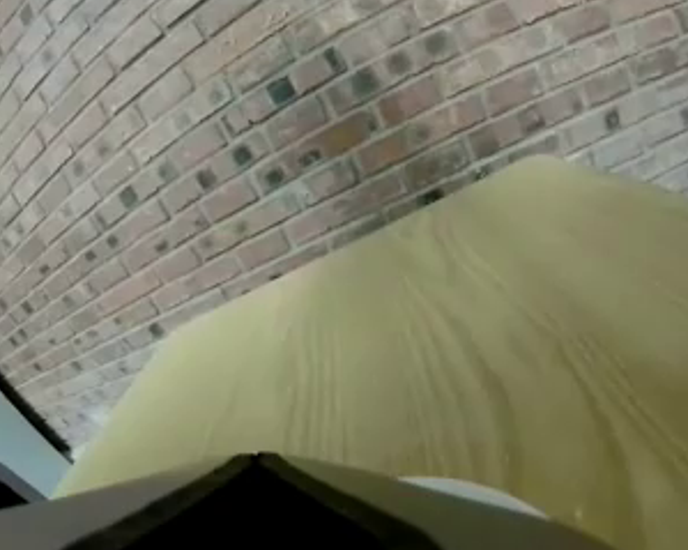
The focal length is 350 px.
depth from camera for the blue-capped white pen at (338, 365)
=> I don't see the blue-capped white pen anywhere in the frame.
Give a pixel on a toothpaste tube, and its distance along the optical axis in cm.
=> I don't see the toothpaste tube anywhere in the frame.
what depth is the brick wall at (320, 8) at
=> 50.3 centimetres.
